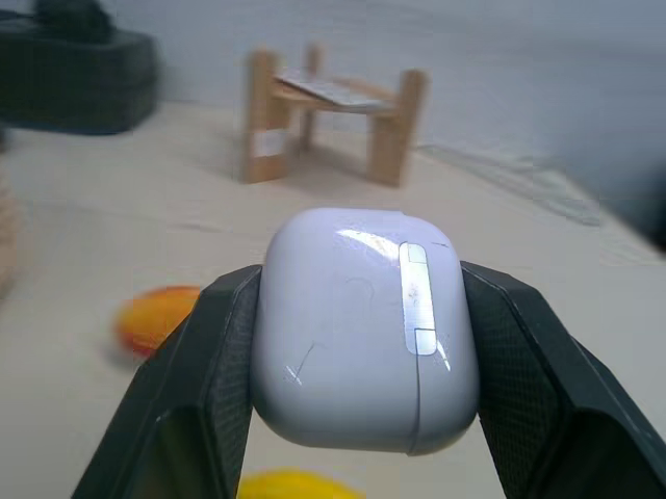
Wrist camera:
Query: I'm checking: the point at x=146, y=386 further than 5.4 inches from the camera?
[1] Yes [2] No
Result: 2
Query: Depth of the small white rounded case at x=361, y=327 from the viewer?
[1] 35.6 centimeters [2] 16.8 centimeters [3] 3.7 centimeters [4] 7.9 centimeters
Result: 4
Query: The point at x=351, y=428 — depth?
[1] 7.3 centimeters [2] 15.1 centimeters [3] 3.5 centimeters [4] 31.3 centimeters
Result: 1
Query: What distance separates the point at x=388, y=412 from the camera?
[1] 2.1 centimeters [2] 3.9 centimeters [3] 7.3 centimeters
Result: 3
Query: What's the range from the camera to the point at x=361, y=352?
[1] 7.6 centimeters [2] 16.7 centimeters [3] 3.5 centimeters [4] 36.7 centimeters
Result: 1
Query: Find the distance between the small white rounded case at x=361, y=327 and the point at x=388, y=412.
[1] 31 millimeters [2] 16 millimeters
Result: 2
